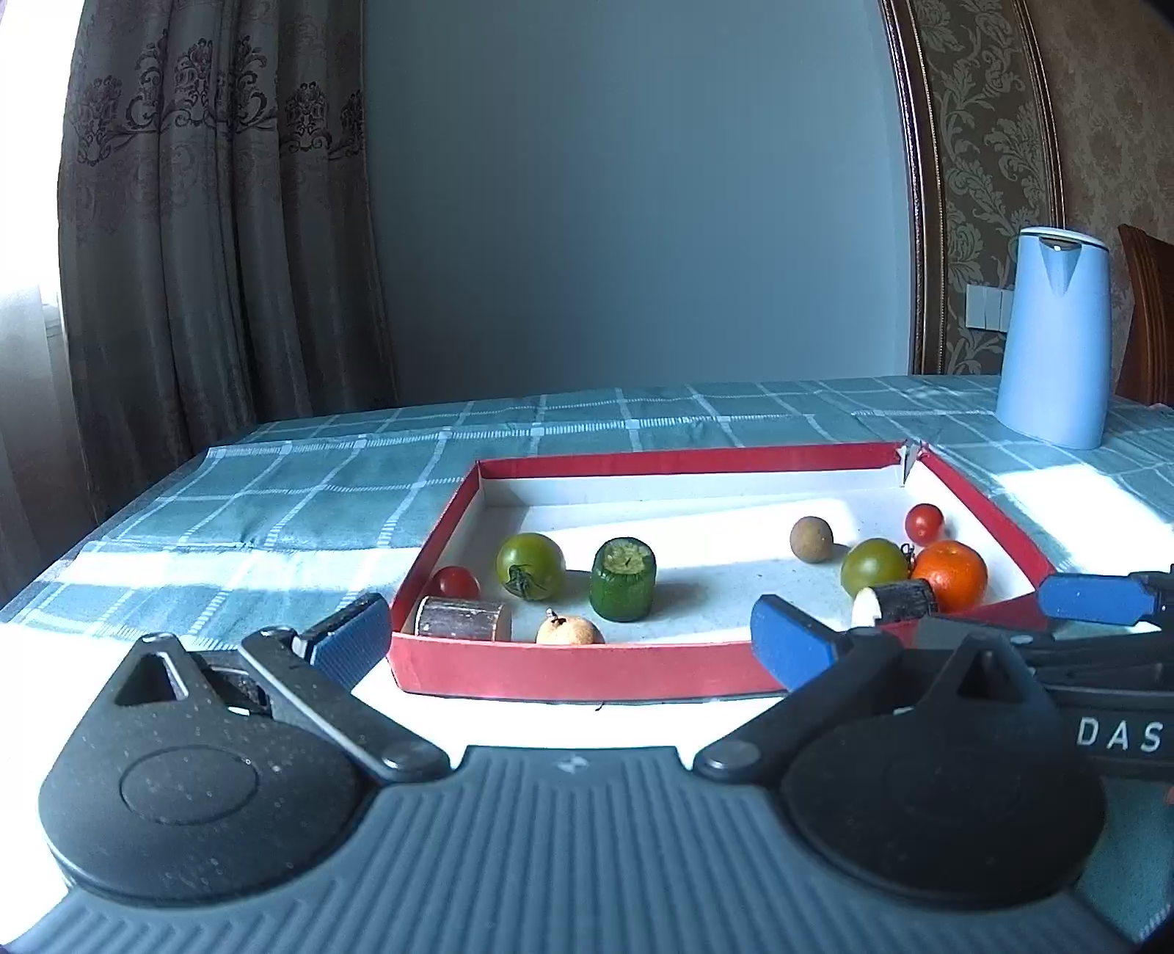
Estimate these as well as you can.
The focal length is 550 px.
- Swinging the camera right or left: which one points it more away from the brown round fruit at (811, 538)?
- left
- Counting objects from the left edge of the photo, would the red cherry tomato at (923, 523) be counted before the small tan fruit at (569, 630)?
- no
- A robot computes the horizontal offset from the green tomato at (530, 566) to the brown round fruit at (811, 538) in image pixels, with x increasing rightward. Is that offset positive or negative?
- positive
